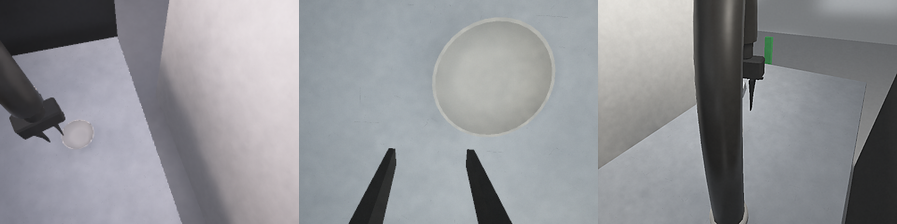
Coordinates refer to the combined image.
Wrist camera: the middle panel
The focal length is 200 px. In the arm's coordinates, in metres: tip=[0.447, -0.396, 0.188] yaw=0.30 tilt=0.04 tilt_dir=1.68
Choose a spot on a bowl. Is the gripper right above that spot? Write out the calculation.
Bowl: pixel (494, 77)
Spot straight below the gripper: (430, 96)
Offset right in the picture ≈ 0.067 m
Offset up in the picture ≈ 0.022 m
Picture right, in the arm's axes = (cos(yaw), sin(yaw)) = (cos(0.30), sin(0.30)) = (0.955, 0.296)
Picture up, in the arm's axes = (-sin(yaw), cos(yaw)) = (-0.296, 0.955)
Move = offset right × picture right + offset up × picture up = 0.067 × (0.955, 0.296) + 0.022 × (-0.296, 0.955) = (0.057, 0.041) m
New position = tip + move = (0.447, -0.396) + (0.057, 0.041) = (0.504, -0.355) m
Distance to move = √(0.057² + 0.041²) = 0.070 m
Lined up (within 0.02 m)? 0.070 ≥ 0.02, so no
